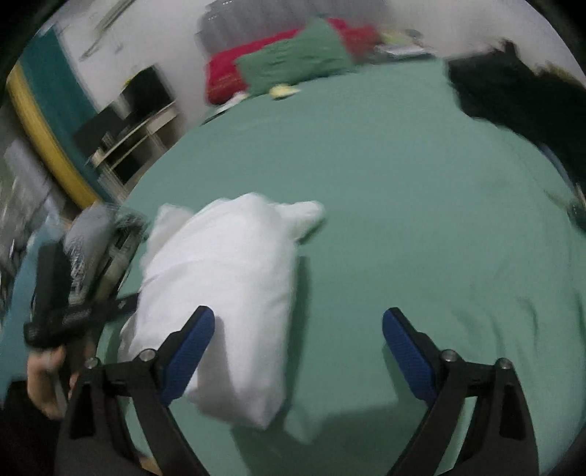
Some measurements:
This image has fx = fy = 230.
For this image, determine the depth of the spot at pixel 197,342. The range from the camera to the spot at pixel 197,342 is 0.097 m.
Find the distance between the spot at pixel 297,59 and the camera. Seen from the camera, the spot at pixel 297,59 lies at a depth of 0.838 m.
Camera-wise, the spot at pixel 339,302 or the spot at pixel 226,136, which is closer? Looking at the spot at pixel 339,302 and the spot at pixel 226,136, what sits nearer the lens is the spot at pixel 339,302.
Give the depth of the spot at pixel 404,153 relative to the camera. Seen from the camera, the spot at pixel 404,153 lies at a depth of 0.283 m.
Between the spot at pixel 288,107 and the spot at pixel 339,302, what's the distance? A string stretched from the spot at pixel 288,107 to the spot at pixel 339,302 would measure 0.668 m.
Give me the depth of the spot at pixel 294,352. From the viewpoint of this photo, the spot at pixel 294,352 is 0.172 m away.
